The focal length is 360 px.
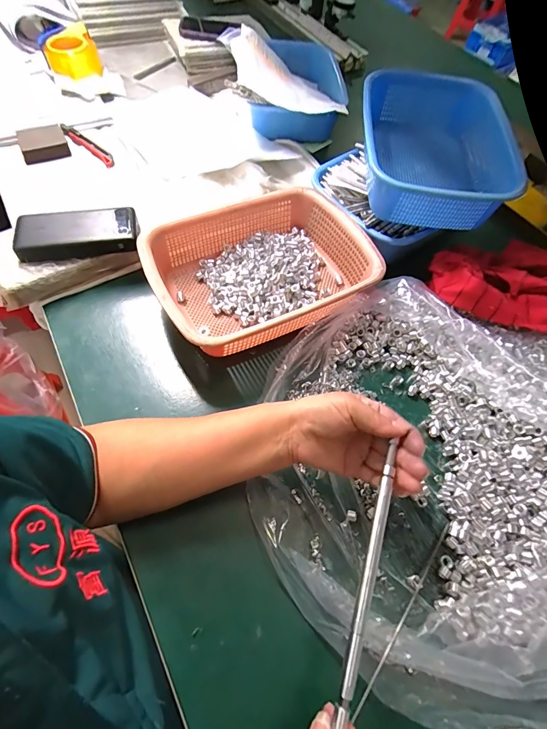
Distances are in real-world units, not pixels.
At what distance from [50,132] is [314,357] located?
0.609 metres

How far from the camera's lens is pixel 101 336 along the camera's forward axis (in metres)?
0.482

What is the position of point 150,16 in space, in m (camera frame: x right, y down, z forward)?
(-0.296, -0.837, 0.870)

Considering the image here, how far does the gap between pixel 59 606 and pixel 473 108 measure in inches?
29.84

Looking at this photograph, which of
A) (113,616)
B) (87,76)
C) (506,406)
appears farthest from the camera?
(87,76)

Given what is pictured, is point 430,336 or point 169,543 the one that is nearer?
point 169,543

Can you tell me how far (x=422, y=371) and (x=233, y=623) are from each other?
0.361 meters

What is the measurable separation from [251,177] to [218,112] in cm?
33.1

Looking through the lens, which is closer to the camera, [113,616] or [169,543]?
[113,616]

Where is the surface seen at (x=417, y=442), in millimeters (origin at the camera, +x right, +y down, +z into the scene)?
(130, 70, 328)

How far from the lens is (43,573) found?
7.81 inches

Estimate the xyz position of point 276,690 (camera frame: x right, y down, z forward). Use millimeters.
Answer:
(2, 283, 314)

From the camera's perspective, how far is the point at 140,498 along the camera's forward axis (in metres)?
0.333

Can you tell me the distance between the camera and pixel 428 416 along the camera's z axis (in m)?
0.458

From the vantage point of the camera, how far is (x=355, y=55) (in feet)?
2.890

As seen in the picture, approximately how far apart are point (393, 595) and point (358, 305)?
338mm

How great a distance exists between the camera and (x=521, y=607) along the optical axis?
346 mm

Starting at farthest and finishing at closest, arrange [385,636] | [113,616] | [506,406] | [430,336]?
[430,336], [506,406], [385,636], [113,616]

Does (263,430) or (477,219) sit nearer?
(263,430)

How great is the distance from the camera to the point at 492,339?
18.63 inches

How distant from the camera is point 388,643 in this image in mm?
328

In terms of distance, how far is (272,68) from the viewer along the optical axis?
2.567 ft

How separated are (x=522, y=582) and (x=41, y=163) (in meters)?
0.906
